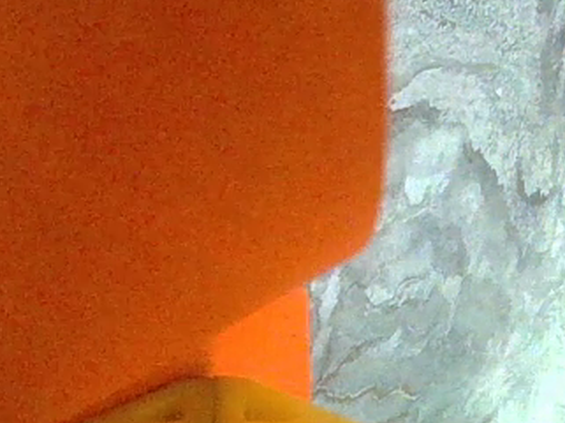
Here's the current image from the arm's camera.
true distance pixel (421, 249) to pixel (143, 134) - 98 mm.
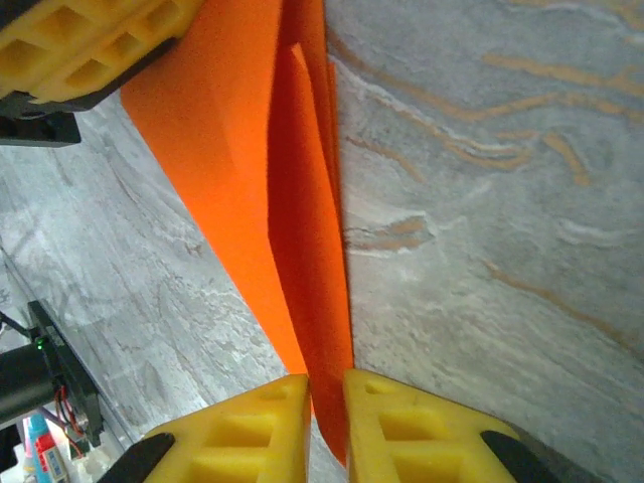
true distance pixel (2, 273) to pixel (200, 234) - 661 mm.
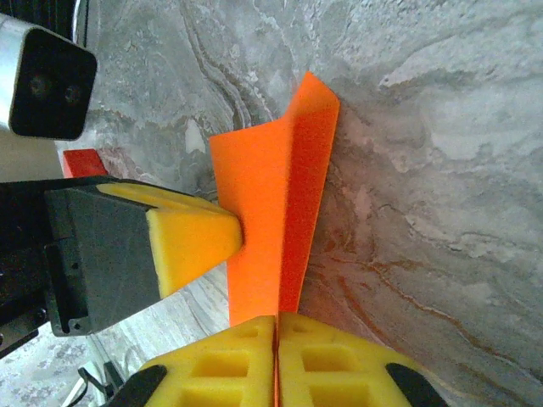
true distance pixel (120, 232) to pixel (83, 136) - 312 mm.
